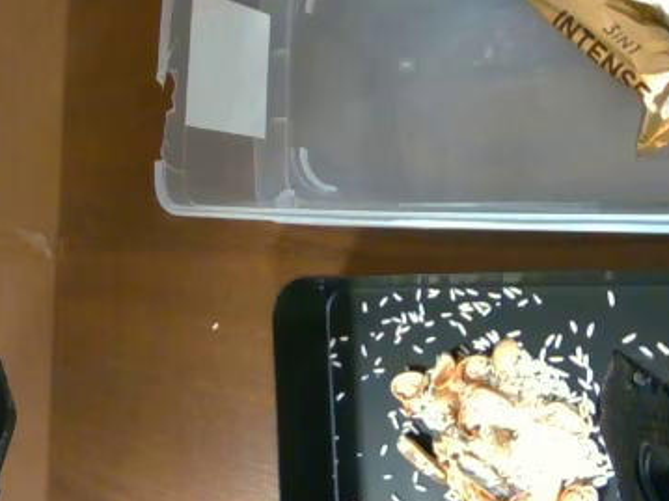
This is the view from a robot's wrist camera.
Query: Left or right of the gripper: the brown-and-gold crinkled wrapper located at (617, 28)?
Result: Right.
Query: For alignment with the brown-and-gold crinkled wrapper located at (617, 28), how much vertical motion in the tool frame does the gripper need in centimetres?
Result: 1.4 centimeters up.
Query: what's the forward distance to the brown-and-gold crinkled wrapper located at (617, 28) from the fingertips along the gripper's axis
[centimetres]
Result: 18.7 centimeters.
